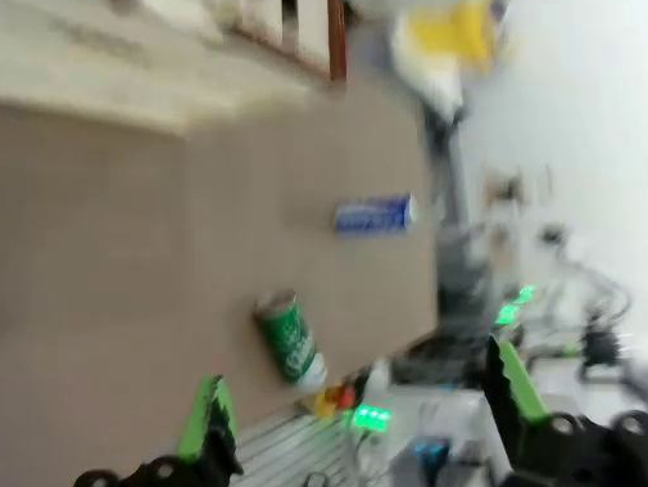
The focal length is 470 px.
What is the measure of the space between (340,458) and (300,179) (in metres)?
0.639

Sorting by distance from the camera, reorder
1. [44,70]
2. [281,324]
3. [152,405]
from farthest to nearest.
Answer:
[281,324], [152,405], [44,70]

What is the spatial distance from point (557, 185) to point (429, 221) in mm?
2892

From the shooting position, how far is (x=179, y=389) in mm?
463

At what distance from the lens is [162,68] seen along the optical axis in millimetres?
310

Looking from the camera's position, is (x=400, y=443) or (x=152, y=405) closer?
(x=152, y=405)

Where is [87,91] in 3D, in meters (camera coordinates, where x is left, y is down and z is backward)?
(0.194, -0.123, -0.334)

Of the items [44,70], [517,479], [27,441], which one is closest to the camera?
[517,479]

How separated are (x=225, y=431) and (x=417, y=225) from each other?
98.0 cm

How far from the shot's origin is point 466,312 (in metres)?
2.656

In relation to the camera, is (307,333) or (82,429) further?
(307,333)

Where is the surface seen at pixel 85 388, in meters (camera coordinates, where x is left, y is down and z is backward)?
(0.216, 0.131, -0.370)

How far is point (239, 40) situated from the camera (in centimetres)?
27.9

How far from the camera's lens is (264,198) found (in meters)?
0.607

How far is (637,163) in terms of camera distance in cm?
307.3

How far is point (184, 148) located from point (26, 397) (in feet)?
0.995

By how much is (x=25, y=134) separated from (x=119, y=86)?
96mm

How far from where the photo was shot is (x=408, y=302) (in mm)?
996

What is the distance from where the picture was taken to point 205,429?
0.113 meters

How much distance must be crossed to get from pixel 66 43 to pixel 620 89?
3.943 metres

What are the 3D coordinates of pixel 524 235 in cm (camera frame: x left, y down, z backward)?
(-141.8, -5.2, -309.8)

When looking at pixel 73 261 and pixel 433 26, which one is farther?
pixel 433 26

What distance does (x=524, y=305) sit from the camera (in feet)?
8.564
